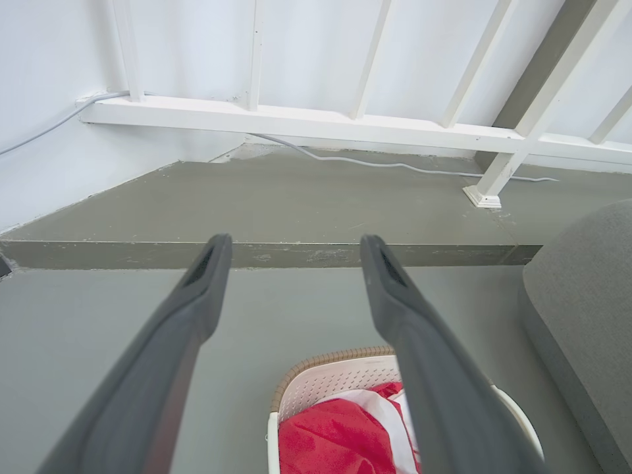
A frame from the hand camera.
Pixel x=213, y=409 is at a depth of 17.9 inches.
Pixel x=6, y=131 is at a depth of 15.5 inches.
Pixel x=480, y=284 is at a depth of 28.6 inches.
